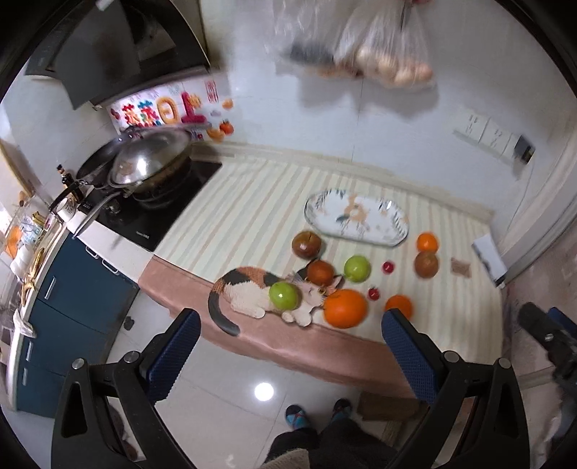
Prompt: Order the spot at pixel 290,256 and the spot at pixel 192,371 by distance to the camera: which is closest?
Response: The spot at pixel 290,256

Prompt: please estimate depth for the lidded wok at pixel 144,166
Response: 52.9 centimetres

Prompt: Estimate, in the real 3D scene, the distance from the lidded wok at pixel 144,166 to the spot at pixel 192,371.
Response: 111.0 centimetres

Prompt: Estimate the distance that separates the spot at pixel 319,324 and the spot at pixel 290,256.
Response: 18.0 centimetres

